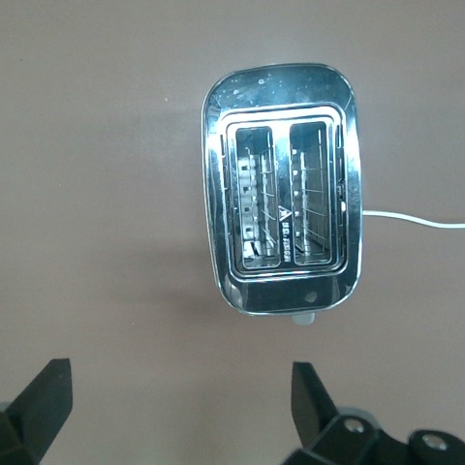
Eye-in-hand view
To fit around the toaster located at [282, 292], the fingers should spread 15.4 cm.
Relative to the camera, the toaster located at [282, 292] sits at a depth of 38.7 cm.
